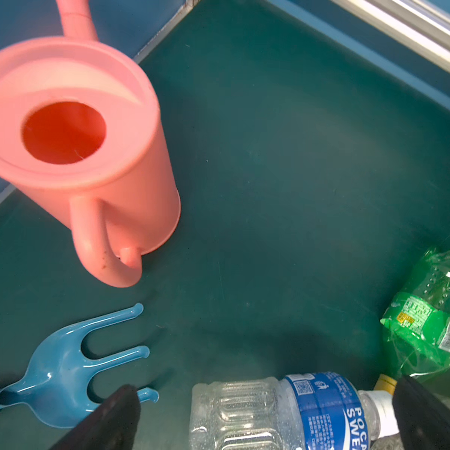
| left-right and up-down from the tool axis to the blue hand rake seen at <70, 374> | 15 cm to the left and 8 cm down. |
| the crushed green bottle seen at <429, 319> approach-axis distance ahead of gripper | 12 cm. |
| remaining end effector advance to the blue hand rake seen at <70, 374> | 7 cm. |
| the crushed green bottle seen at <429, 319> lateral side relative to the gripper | Right. |
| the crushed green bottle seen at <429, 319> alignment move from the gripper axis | 16 cm to the right and 7 cm down. |
